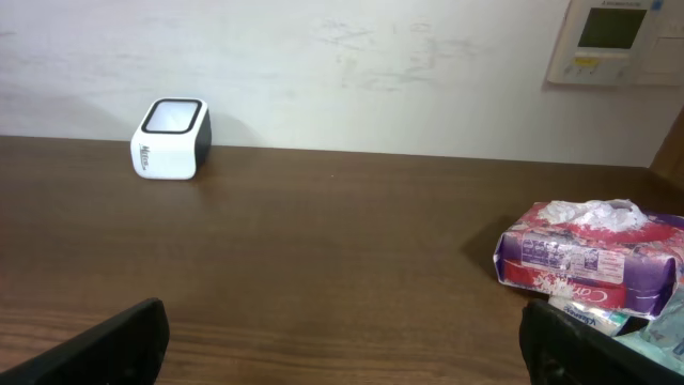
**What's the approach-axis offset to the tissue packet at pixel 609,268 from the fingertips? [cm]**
15.0

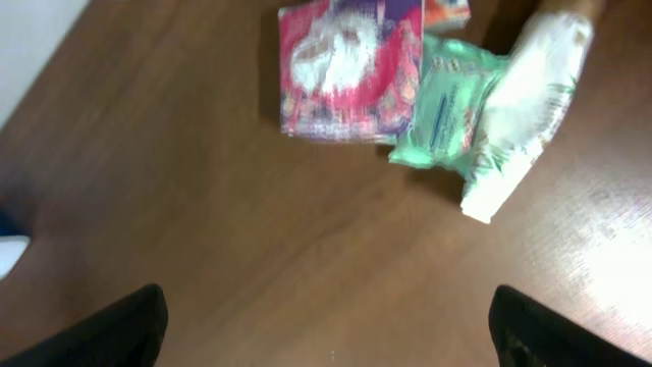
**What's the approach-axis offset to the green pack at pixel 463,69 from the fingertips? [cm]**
24.4

